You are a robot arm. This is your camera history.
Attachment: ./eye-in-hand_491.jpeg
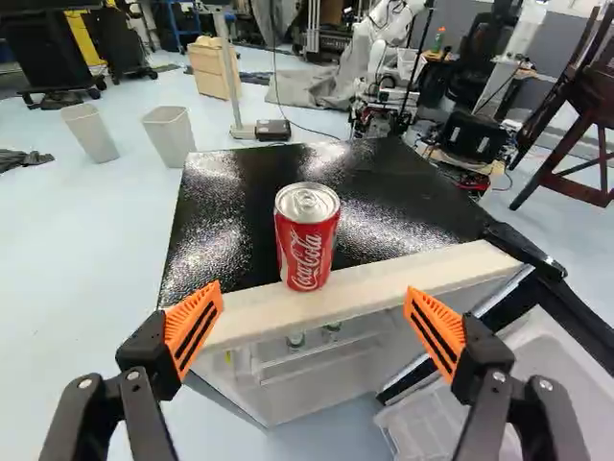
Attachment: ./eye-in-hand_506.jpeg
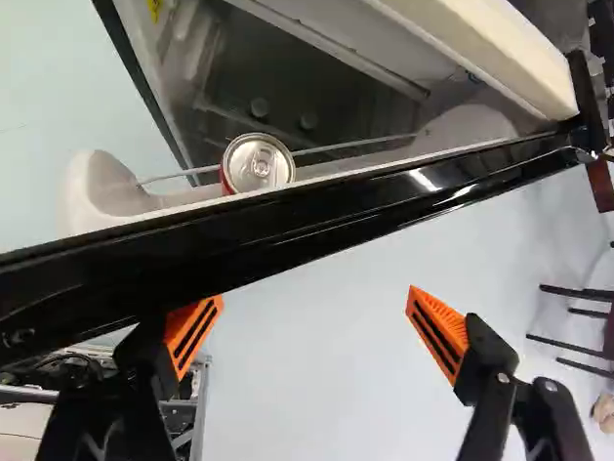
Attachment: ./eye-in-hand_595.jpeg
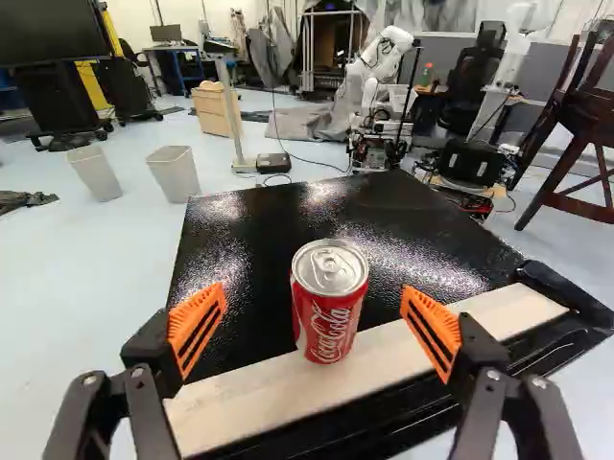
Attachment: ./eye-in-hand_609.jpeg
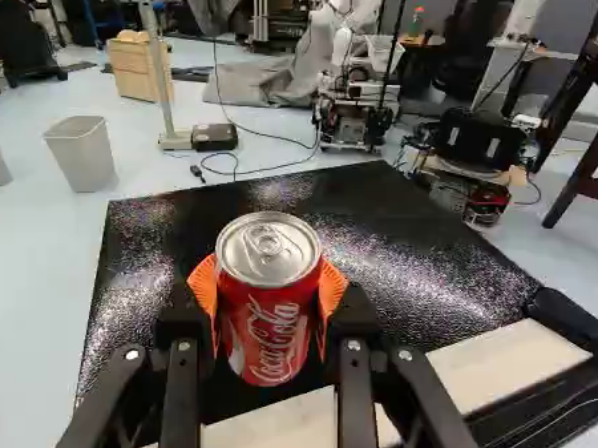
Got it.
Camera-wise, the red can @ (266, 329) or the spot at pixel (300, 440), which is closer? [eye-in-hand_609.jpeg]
red can @ (266, 329)
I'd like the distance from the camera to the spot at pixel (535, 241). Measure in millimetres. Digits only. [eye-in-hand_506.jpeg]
1455
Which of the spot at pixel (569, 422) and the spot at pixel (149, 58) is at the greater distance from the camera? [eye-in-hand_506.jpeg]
spot at pixel (149, 58)
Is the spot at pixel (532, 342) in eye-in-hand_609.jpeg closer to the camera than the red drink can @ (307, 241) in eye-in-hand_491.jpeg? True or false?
false
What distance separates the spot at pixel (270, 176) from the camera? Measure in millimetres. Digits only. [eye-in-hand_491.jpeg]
407
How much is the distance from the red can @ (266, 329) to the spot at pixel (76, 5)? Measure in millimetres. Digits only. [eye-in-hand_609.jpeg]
7537
